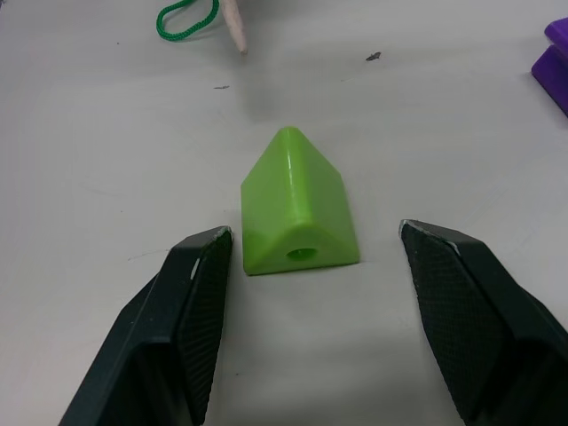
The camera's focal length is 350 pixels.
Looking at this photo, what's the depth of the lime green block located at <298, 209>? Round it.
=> 3 inches
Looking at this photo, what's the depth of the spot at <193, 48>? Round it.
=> 6 inches
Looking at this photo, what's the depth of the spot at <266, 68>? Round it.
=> 6 inches
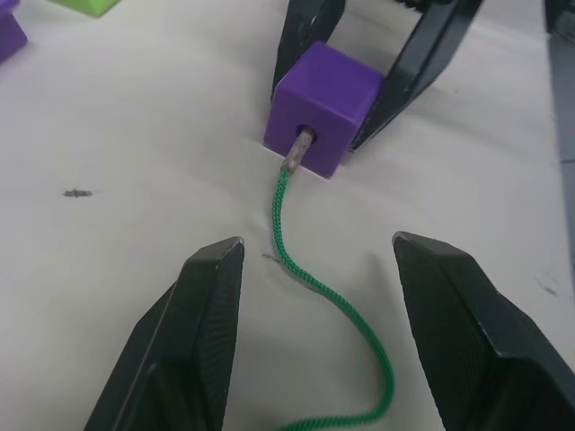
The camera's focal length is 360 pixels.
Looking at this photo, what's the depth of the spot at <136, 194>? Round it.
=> 5 inches
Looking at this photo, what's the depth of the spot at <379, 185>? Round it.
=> 5 inches
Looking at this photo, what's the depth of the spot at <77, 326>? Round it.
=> 4 inches
